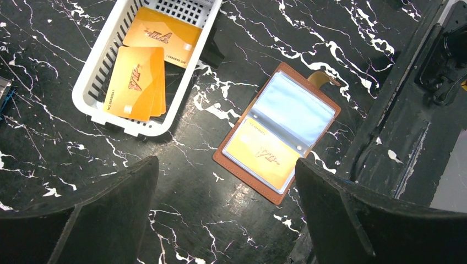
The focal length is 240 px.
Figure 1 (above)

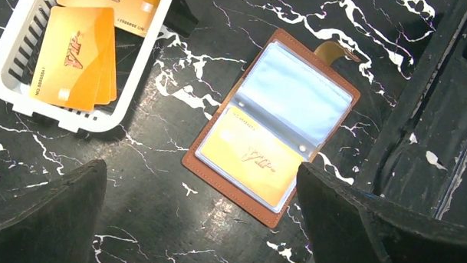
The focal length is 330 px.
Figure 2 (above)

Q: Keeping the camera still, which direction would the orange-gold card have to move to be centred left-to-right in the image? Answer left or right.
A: right
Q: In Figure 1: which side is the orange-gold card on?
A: left
